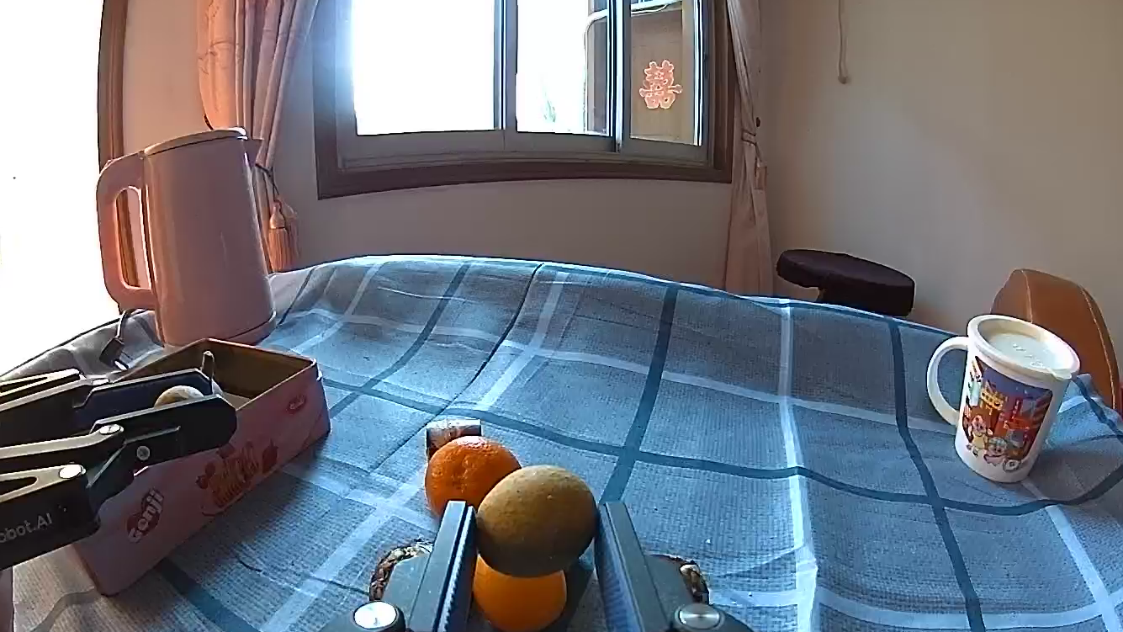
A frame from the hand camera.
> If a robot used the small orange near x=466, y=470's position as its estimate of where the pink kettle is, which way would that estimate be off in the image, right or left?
Right
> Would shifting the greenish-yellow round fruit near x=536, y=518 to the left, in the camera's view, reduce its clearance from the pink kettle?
Yes
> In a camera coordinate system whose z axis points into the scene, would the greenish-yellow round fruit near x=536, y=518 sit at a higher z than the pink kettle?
No
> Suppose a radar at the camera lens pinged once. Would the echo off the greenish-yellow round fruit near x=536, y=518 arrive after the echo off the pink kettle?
No
